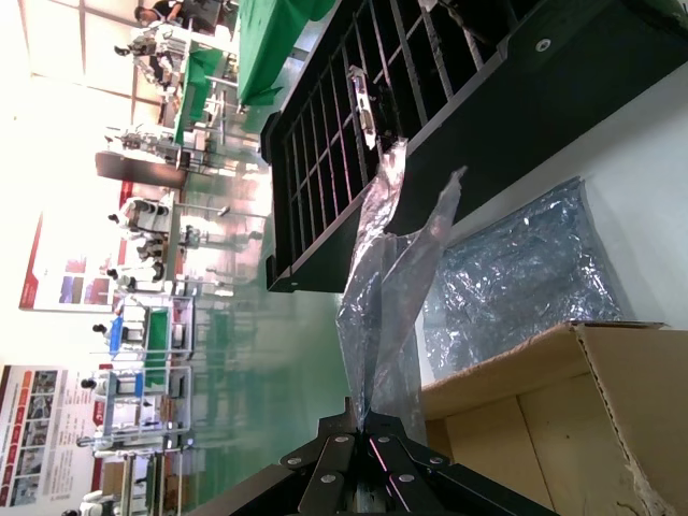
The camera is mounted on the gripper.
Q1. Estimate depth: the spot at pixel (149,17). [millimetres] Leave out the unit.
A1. 5618

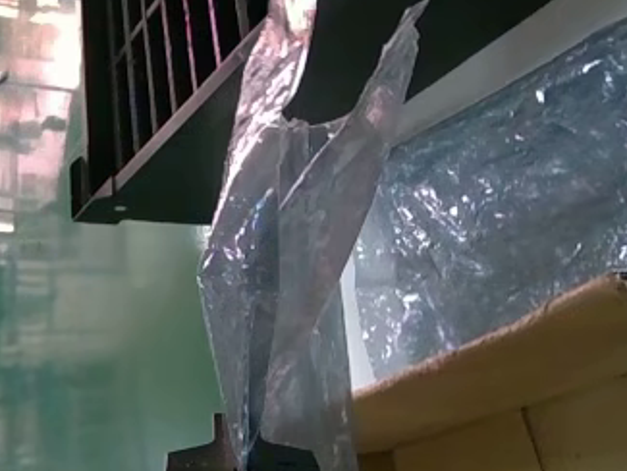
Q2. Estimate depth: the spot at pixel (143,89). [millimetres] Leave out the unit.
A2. 669

